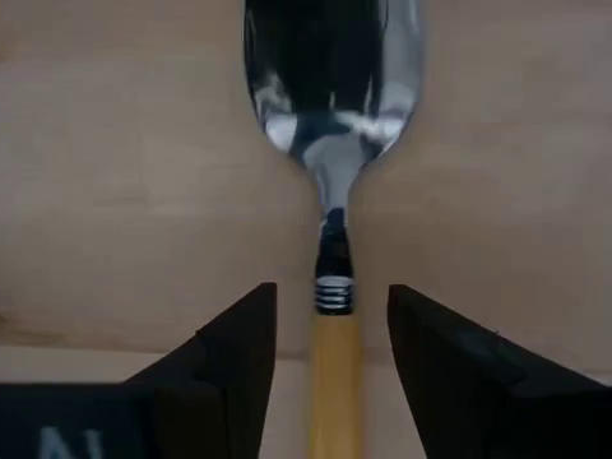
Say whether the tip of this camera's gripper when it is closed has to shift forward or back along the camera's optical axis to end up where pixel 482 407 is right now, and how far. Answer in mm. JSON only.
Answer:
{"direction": "back", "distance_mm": 47}

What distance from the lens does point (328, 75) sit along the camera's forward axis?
0.322 ft

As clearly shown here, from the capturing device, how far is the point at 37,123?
0.395 ft

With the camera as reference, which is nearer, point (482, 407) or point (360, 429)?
point (482, 407)

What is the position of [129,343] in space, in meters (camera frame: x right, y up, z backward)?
(-0.059, -0.038, -0.135)

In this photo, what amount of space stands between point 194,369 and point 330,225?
0.06 metres

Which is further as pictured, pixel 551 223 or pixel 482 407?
pixel 551 223

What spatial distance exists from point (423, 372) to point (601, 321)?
66mm

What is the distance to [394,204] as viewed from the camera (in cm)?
11.3

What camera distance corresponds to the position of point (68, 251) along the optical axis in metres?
0.13

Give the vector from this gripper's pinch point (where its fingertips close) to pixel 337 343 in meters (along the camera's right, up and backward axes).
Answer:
(0.000, -0.012, -0.005)

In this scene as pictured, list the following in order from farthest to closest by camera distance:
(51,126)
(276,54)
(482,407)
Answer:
(51,126) → (276,54) → (482,407)

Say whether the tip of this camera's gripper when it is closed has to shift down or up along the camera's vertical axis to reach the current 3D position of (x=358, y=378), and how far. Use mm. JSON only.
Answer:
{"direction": "down", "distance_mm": 23}

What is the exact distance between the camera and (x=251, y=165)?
0.379 feet

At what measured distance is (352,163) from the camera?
0.345 feet

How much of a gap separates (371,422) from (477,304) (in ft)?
0.17

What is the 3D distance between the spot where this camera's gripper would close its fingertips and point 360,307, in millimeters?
15

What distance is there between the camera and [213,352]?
6.5 centimetres

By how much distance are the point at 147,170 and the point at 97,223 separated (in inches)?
0.97

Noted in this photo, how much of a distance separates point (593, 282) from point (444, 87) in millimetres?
66

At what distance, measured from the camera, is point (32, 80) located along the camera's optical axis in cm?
11.7

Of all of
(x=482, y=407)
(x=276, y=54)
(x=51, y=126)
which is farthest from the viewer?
(x=51, y=126)

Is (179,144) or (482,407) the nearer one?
(482,407)

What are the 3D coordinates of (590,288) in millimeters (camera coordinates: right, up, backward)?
(77, -16, -112)

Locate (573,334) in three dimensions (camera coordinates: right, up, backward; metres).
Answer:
(0.075, -0.030, -0.116)

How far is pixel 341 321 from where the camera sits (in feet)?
0.37

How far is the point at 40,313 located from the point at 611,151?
0.18 meters
